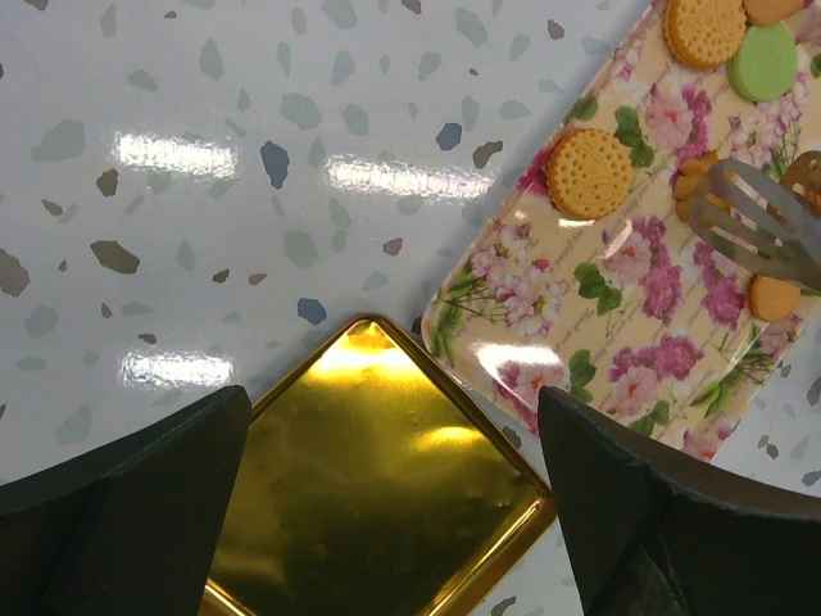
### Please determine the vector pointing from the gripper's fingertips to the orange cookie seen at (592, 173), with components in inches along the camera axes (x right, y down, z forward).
(3.9, -3.8, 4.6)

